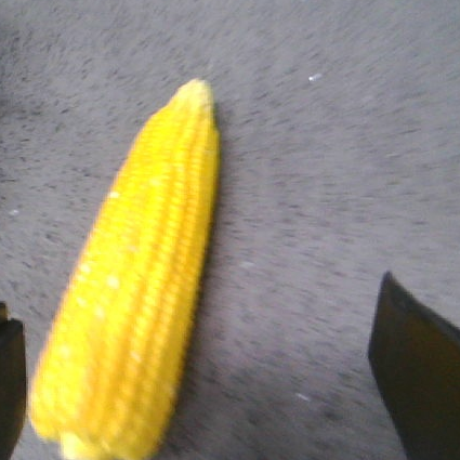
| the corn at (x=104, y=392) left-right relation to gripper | Left. |
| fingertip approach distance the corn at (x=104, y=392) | 0.048 meters. |
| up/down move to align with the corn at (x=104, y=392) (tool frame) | Down: 0.057 meters. |
